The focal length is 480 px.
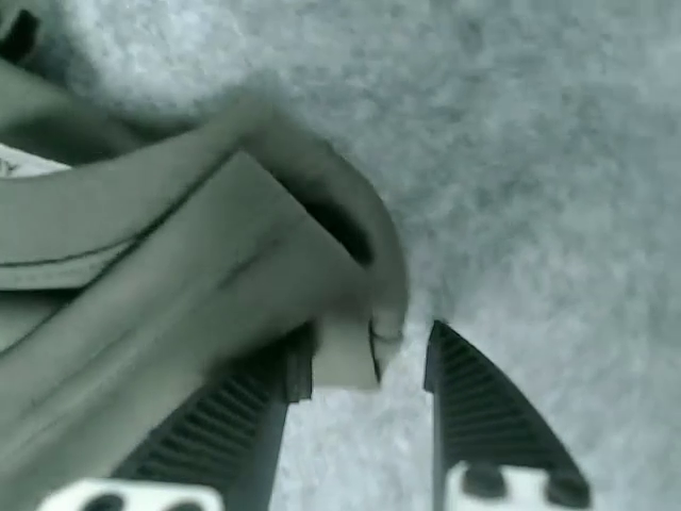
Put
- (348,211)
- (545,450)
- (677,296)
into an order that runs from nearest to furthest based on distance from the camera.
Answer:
(545,450) < (348,211) < (677,296)

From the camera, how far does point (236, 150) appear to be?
0.103 m

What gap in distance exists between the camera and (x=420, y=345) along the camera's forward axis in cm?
13.5

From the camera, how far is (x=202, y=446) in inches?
3.47

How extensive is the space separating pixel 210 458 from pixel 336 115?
80 millimetres

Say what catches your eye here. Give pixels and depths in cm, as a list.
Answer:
- white tag (26, 163): 12.0 cm

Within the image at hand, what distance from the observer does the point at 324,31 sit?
111 mm

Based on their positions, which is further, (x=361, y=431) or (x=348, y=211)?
(x=361, y=431)

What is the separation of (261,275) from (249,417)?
0.029 m

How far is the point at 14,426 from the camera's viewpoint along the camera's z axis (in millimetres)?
106

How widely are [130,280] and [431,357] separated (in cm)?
7.3

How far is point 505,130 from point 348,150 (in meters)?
0.038

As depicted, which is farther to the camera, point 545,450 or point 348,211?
point 348,211

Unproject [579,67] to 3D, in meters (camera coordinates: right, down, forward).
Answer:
(0.056, -0.044, 0.112)

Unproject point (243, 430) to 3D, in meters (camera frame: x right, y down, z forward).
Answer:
(-0.019, 0.034, 0.093)

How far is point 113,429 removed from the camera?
107 millimetres

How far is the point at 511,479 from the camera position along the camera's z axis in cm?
7.7

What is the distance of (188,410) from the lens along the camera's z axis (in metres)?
0.096
